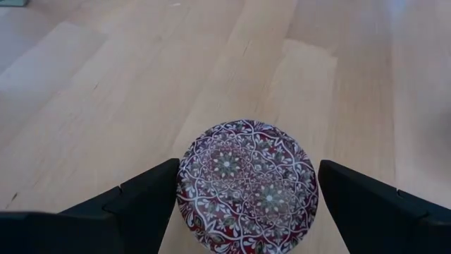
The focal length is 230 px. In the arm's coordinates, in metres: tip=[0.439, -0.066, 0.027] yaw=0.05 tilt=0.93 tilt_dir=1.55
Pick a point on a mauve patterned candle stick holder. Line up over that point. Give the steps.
Mauve patterned candle stick holder: at (246, 194)
Where the gripper would land: (248, 169)
Offset right in the image ≈ -0.003 m
Offset up in the image ≈ -0.015 m
Image right, in the arm's axes = (cos(yaw), sin(yaw)) = (cos(0.05), sin(0.05)) = (0.999, 0.050)
Image up, in the arm's axes = (-sin(yaw), cos(yaw)) = (-0.050, 0.999)
Move = offset right × image right + offset up × image up = -0.003 × (0.999, 0.050) + (-0.015) × (-0.050, 0.999) = (-0.002, -0.015) m
New position = tip + move = (0.439, -0.066) + (-0.002, -0.015) = (0.437, -0.081) m
Length of the move = √((-0.002)² + (-0.015)²) = 0.015 m
Lined up before the move (within 0.02 m)? 0.015 < 0.02, so yes
